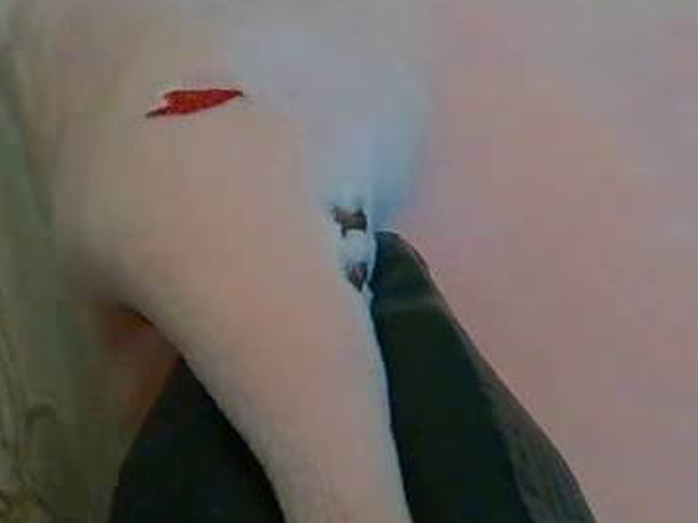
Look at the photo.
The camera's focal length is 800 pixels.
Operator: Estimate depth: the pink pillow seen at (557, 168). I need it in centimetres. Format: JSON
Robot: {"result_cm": 13.9}
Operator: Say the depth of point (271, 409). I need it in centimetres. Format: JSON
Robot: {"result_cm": 6.1}
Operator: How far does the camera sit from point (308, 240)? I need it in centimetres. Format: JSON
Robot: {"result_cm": 6.8}
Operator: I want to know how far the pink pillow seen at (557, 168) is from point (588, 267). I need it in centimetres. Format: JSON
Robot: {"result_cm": 2.1}
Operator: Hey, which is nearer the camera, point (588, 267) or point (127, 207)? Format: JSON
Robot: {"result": "point (127, 207)"}
